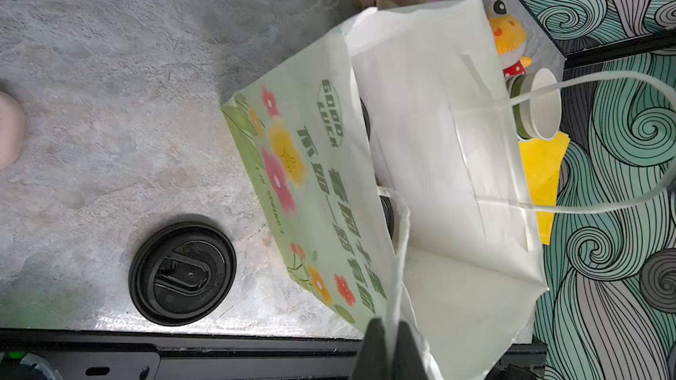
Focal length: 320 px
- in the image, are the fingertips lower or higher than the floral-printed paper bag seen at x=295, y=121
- In the image, the fingertips appear lower than the floral-printed paper bag seen at x=295, y=121.
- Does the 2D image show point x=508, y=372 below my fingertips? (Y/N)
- Y.
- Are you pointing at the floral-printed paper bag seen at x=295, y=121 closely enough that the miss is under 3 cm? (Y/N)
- N.
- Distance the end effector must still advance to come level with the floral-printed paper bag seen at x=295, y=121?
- Looks like 5.1 in.
